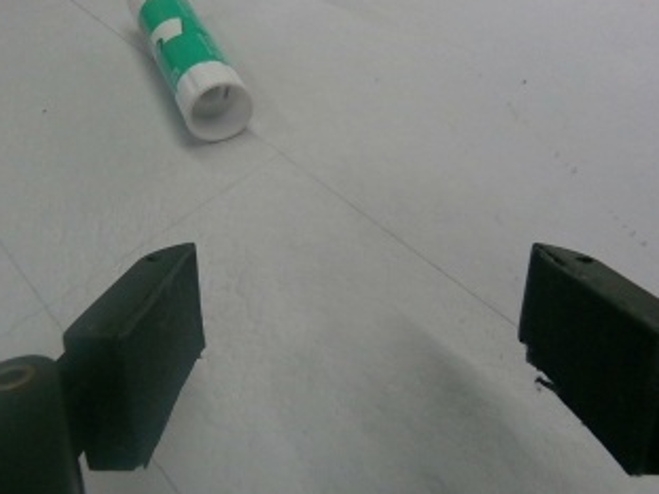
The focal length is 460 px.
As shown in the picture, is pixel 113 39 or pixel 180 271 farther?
pixel 113 39

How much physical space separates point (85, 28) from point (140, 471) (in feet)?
0.683

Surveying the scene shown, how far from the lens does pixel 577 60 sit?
0.212 meters

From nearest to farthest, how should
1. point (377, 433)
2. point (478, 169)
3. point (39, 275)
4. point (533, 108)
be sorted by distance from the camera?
point (377, 433), point (39, 275), point (478, 169), point (533, 108)

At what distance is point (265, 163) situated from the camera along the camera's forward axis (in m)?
0.167

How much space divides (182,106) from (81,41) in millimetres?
97

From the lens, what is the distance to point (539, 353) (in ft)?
0.305

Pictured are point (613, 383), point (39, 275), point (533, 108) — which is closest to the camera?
point (613, 383)

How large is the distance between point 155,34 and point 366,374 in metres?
0.151

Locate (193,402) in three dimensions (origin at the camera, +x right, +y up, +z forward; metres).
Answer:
(-0.035, -0.040, 0.117)

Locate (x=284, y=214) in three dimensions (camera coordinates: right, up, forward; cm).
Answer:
(-1.5, 1.1, 15.4)

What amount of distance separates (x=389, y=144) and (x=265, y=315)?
8.4cm

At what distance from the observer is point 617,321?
0.238ft

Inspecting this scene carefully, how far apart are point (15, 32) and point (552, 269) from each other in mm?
256

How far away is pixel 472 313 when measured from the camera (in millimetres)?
134

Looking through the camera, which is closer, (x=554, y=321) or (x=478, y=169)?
(x=554, y=321)

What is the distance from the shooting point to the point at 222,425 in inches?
4.48

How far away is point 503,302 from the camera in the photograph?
0.448ft

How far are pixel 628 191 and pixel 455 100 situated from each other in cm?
7.3

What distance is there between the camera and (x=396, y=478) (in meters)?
0.108

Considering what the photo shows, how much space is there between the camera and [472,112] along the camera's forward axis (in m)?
0.187

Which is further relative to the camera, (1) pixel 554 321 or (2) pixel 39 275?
(2) pixel 39 275

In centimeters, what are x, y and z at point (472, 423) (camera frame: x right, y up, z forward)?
(3.6, -4.5, 11.6)
